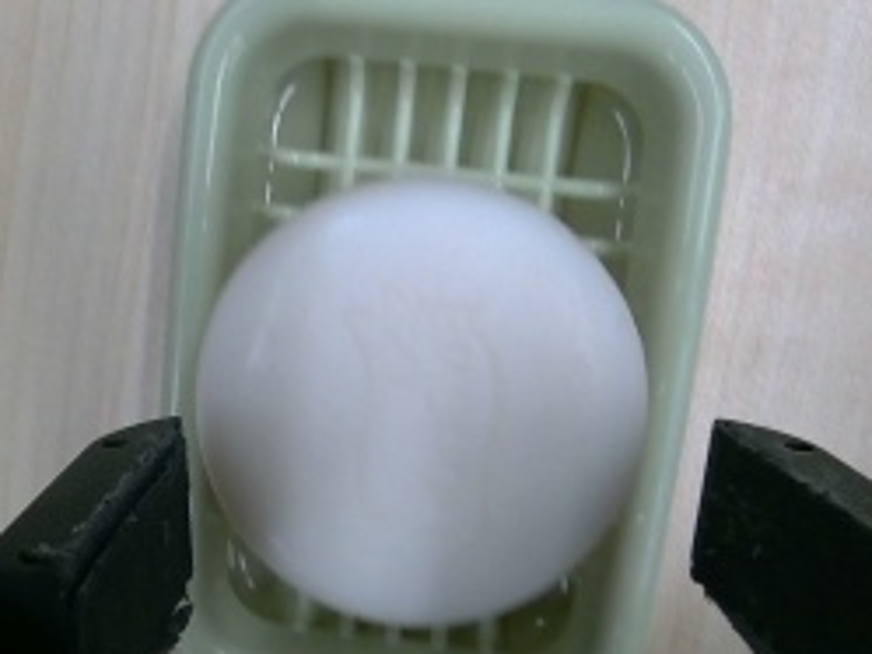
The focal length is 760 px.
(1) Depth reading at the round white soap bar in inches? Roughly is fine. Tell me briefly.
Solution: Maybe 4 in.
(2) I'm wondering whether the round white soap bar is less wide than 1 in. (Y/N)
Solution: N
(3) What is the depth value of the pale green soap dish in inches? Roughly is fine. Tell me briefly.
Solution: That's 5 in.
